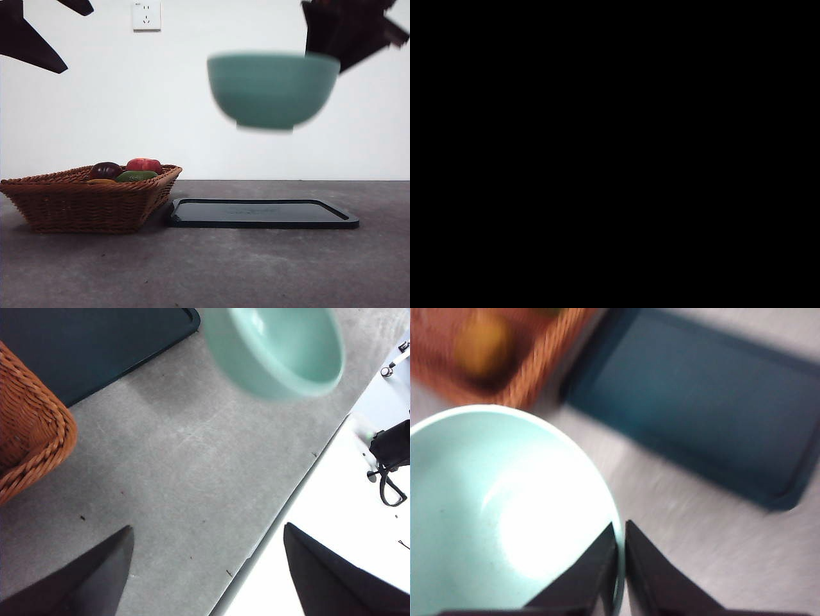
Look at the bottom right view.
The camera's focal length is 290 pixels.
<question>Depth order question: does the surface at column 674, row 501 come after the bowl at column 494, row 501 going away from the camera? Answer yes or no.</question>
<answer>Yes</answer>
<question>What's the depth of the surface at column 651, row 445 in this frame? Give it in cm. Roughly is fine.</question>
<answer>29 cm</answer>
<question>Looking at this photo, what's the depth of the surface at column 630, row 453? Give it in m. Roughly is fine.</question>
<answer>0.30 m</answer>
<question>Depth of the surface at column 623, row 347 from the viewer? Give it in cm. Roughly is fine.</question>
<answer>33 cm</answer>
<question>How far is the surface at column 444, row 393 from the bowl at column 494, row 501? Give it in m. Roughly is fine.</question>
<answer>0.17 m</answer>
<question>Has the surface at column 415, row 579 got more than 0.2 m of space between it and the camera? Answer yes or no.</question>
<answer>No</answer>
